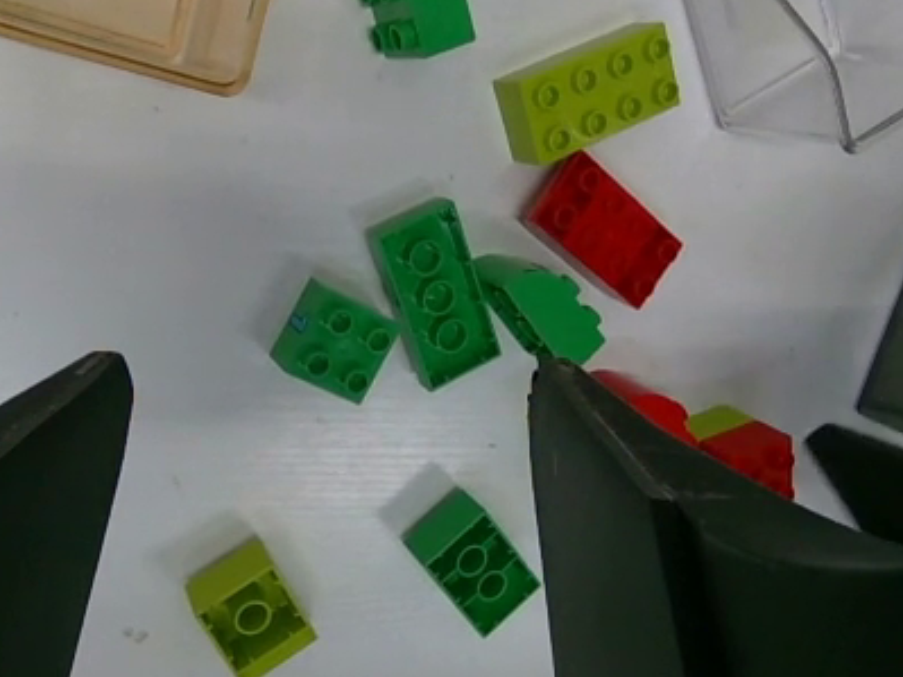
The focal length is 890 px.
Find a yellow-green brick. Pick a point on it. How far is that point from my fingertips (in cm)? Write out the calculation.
Where the fingertips would meet: at (310, 377), depth ~ 14.9 cm
Yellow-green brick: at (605, 87), depth ~ 31.5 cm
Forward = object depth - fingertip depth = 31.5 - 14.9 = 16.6 cm
Right of the fingertips ~ 9.8 cm
Down from the fingertips ~ -8.4 cm
Total distance = sqrt(forward**2 + right**2 + down**2) = sqrt(16.6**2 + 9.8**2 + (-8.4)**2) = 21.0 cm
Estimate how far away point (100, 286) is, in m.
0.29
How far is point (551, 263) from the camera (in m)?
0.35
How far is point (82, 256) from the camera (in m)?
0.28
